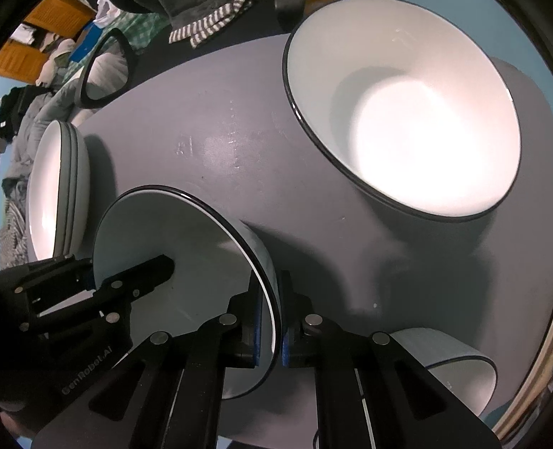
Pixel (x=107, y=191) sits 17.3 cm from the camera.
The camera sees pixel (x=195, y=292) at a depth of 13.5 cm.
In this image, the depth of pixel (x=231, y=44) is roughly 36.5 cm.
Between pixel (x=162, y=336) and pixel (x=141, y=309), the one that lies farther from the camera is pixel (x=141, y=309).
In this photo, of pixel (x=327, y=98) and pixel (x=112, y=87), the one closer to the camera is pixel (x=327, y=98).
Measured point to point, pixel (x=327, y=98) and pixel (x=112, y=87) are 112.0 cm apart.
